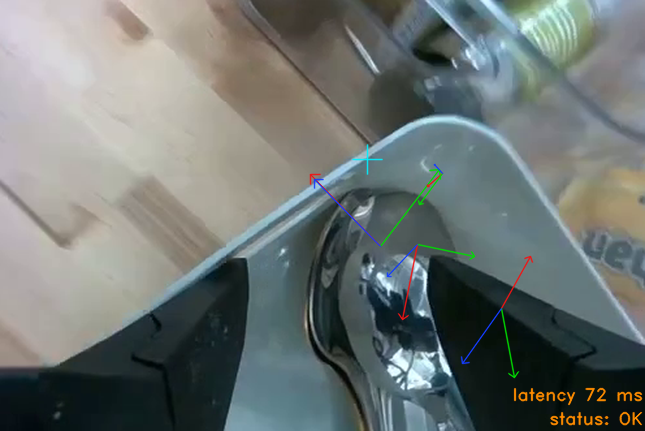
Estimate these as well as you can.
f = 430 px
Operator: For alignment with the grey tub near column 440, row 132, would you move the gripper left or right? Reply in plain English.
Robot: Right, judging by the image.
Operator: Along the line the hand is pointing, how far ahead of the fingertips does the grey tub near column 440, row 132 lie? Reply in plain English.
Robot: 16 mm more.
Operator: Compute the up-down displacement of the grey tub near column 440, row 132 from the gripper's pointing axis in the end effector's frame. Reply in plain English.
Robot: You need 35 mm up.
